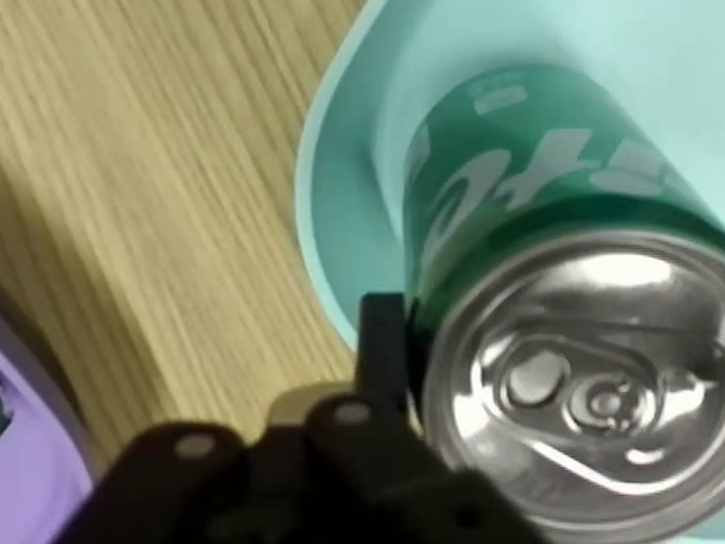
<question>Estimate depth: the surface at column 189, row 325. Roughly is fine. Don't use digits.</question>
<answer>two hundred seventy-three millimetres</answer>
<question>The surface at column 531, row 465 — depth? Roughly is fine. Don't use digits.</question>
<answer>one hundred fifty-three millimetres</answer>
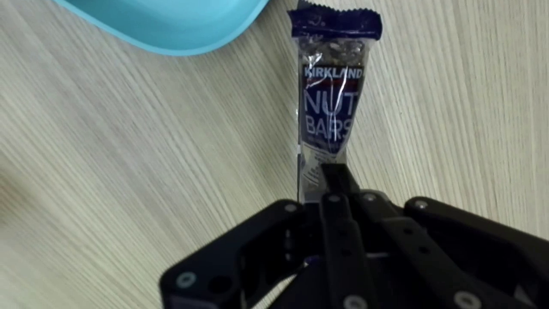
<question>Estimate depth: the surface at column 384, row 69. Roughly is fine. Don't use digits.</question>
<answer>two hundred forty-three millimetres</answer>
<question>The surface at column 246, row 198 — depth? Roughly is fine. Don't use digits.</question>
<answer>two hundred eighty-six millimetres</answer>
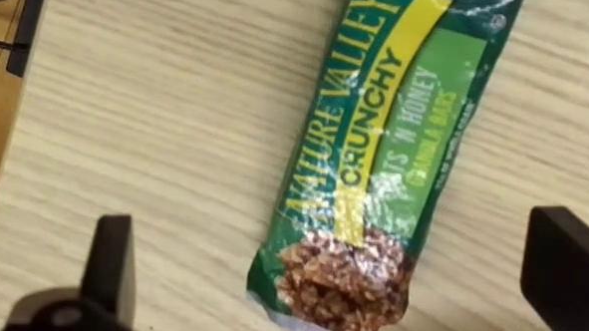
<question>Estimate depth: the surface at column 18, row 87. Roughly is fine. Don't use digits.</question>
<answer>nine hundred sixty-four millimetres</answer>
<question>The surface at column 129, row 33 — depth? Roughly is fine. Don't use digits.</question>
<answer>two hundred seven millimetres</answer>
